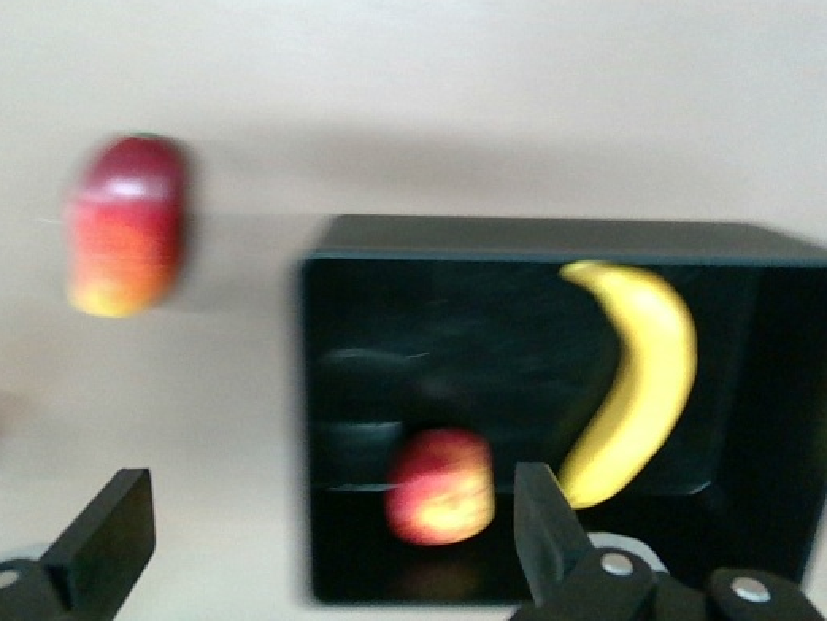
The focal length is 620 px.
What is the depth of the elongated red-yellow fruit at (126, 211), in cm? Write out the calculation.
Real span ≈ 11.1 cm
Edge pixels: (121, 314), (130, 136)
Span in pixels = √((130 − 121)² + (314 − 136)²) = 178 px
Distance = focal length × real span ÷ span in pixels = 620 × 11.1 ÷ 178 = 38.7 cm
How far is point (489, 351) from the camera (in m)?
0.446
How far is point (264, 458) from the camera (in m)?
0.477
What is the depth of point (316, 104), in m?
0.387
